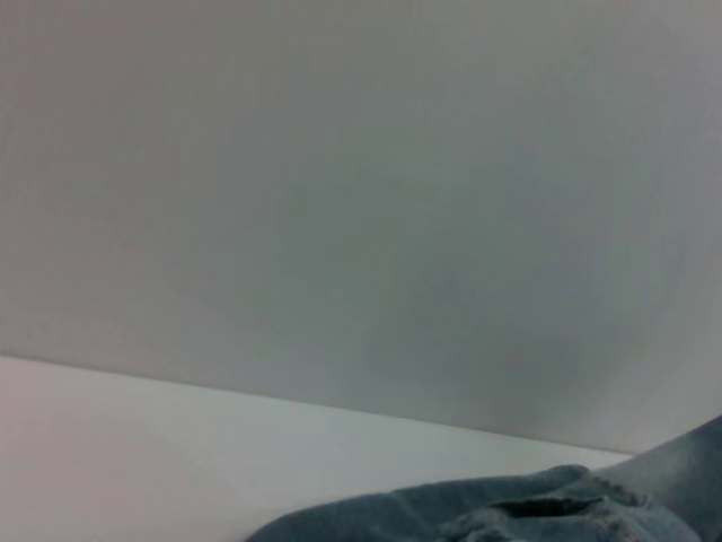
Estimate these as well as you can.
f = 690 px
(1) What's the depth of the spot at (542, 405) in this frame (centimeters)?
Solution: 59.4 centimeters
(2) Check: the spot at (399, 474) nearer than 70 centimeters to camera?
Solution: yes
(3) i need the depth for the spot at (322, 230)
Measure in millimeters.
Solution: 396 millimeters
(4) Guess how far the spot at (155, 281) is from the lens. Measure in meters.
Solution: 0.365 meters
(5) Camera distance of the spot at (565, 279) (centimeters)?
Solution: 52.2 centimeters
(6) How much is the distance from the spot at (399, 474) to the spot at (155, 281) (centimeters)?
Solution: 19.9 centimeters
